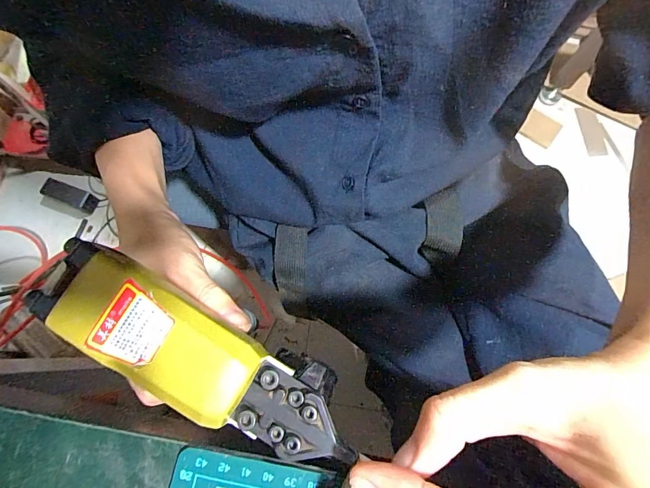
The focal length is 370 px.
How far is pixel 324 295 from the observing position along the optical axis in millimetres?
363

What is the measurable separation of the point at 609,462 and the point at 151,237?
0.784ft

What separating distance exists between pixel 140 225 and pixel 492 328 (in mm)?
298

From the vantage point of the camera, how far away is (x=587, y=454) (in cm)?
11.8

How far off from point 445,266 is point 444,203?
6.7 cm

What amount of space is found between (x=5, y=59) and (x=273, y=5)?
1359 millimetres

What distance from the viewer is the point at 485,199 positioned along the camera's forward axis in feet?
1.104

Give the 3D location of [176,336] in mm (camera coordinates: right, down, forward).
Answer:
(-61, 38, 151)

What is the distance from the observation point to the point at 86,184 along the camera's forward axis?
1.022 m

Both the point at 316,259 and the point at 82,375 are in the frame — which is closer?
the point at 316,259

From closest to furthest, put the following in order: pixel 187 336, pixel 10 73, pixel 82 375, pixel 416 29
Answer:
1. pixel 187 336
2. pixel 416 29
3. pixel 82 375
4. pixel 10 73

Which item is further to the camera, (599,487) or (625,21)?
(625,21)

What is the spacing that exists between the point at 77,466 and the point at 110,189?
18.1 cm

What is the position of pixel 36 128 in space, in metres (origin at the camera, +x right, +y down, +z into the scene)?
(-0.756, -0.302, 0.965)

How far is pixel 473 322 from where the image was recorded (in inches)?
13.45

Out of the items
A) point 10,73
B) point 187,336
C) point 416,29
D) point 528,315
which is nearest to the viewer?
point 187,336

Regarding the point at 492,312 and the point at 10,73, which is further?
the point at 10,73

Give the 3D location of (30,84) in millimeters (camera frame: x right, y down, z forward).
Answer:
(-825, -445, 1029)

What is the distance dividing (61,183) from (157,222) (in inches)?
38.77

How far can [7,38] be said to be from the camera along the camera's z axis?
1100 millimetres

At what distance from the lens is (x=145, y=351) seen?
5.89 inches

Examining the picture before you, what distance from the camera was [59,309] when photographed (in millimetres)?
156

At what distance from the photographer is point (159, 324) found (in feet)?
0.500
